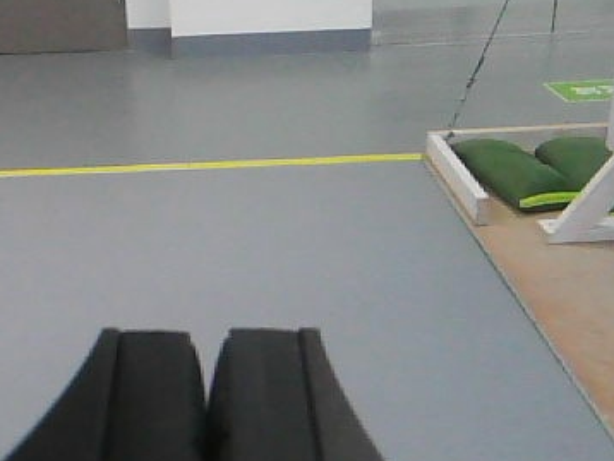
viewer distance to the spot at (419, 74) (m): 3.6
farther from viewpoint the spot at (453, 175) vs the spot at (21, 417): spot at (453, 175)
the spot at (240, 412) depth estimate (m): 0.1
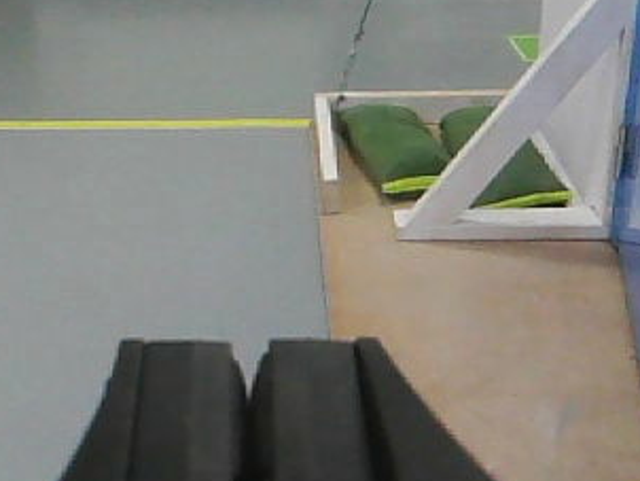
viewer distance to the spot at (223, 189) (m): 2.3
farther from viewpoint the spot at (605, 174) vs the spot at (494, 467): spot at (605, 174)
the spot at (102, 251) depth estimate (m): 2.1
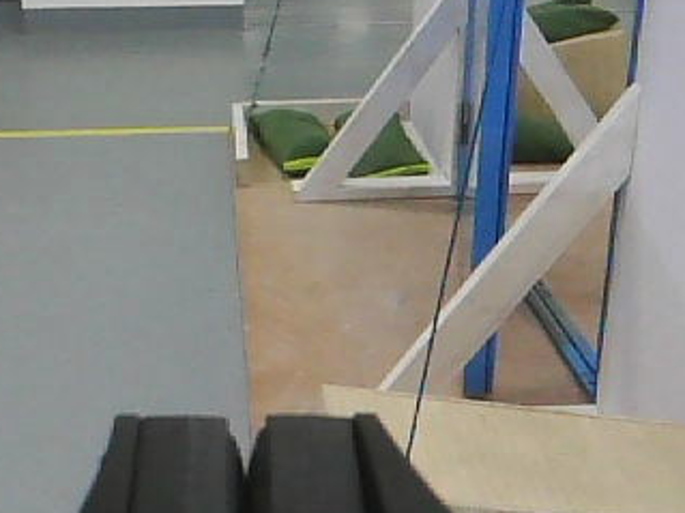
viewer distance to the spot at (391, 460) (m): 0.1
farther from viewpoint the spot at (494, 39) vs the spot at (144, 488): spot at (494, 39)
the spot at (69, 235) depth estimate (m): 2.5
